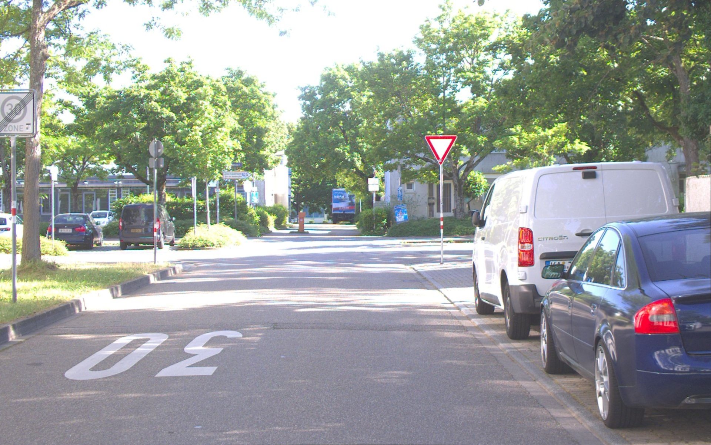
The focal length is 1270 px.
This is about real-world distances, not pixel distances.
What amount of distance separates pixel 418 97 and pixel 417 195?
38.2ft

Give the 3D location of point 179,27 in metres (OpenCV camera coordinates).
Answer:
(-3.95, -4.30, 28.82)

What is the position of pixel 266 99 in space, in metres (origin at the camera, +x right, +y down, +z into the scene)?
(-4.15, -5.65, 60.89)

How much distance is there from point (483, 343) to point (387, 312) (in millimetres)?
3884

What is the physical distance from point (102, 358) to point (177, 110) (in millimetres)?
42524

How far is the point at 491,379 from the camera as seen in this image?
1133 cm

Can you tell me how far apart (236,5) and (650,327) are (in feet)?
69.6

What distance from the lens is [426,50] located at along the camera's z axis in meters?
58.3

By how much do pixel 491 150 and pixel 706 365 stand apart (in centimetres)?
5145

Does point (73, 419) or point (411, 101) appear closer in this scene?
point (73, 419)

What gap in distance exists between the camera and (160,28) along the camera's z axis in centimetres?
2877

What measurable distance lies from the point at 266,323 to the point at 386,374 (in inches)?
193

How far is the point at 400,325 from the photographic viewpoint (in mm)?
16204

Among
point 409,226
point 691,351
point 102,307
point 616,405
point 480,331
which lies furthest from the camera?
point 409,226

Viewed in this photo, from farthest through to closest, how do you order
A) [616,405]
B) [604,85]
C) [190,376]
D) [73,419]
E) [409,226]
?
[409,226] > [604,85] > [190,376] > [73,419] > [616,405]

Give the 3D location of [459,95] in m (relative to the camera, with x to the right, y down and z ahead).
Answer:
(5.00, -5.77, 60.02)

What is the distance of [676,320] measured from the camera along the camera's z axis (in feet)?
25.6

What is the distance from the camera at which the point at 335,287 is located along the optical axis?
2282cm

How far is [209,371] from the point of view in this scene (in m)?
11.6

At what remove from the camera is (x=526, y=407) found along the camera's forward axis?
31.9 ft

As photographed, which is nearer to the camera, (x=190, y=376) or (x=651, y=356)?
(x=651, y=356)

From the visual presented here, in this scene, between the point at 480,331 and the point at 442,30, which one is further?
the point at 442,30

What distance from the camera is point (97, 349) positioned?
13.8 metres
